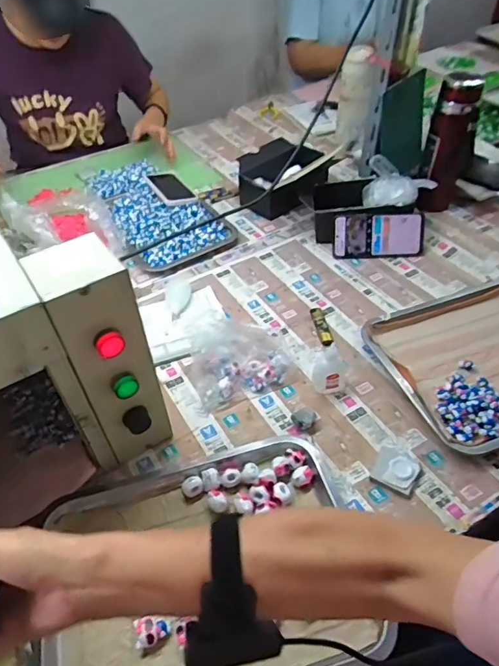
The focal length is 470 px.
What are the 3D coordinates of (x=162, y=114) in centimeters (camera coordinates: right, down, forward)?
(-22.0, -54.8, 119.7)

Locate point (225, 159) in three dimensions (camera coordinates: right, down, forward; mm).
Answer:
(-59, -415, 1143)

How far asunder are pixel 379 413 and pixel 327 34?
1119mm

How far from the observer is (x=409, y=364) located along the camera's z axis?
2.252 feet

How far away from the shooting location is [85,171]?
1.117 m

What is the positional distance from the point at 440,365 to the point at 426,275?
18.8 cm

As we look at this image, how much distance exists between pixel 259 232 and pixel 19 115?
0.651 m

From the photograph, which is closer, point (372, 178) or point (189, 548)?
point (189, 548)

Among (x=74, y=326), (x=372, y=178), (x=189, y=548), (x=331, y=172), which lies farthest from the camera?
(x=331, y=172)

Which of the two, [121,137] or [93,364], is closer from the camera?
[93,364]

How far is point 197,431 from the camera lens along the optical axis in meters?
0.632

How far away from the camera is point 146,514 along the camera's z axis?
54.0 centimetres

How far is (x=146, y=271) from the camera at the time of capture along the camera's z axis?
87.9cm

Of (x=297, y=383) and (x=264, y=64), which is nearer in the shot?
(x=297, y=383)

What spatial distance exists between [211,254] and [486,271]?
1.558ft

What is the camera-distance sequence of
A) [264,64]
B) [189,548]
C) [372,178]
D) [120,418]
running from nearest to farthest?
[189,548], [120,418], [372,178], [264,64]

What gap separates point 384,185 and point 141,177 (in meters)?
0.535

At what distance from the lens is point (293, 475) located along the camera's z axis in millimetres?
563

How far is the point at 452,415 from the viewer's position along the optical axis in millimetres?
603

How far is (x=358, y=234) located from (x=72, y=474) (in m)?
0.608

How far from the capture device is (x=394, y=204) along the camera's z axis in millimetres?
816

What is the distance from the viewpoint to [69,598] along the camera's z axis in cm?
29.6

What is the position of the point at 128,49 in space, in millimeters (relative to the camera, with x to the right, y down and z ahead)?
(-276, -639, 1081)
